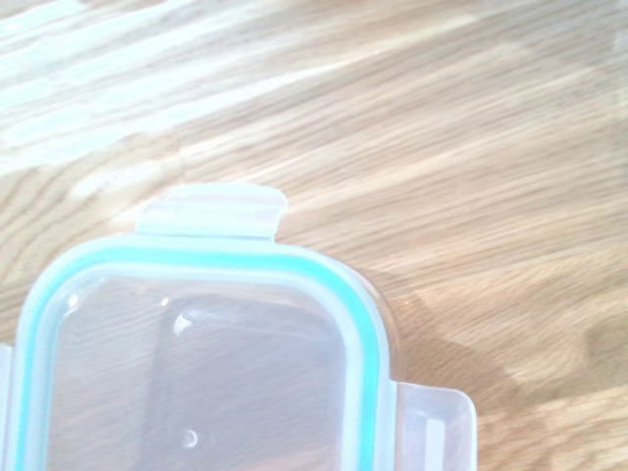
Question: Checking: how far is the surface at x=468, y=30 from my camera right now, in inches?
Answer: ~9.6 in

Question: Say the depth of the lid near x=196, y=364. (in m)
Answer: ~0.254 m

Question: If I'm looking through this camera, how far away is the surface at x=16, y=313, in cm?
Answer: ~27.7 cm

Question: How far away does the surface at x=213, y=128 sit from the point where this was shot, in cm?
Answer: ~26.4 cm

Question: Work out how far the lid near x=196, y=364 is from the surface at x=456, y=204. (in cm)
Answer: ~12.9 cm

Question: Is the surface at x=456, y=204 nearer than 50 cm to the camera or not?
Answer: yes

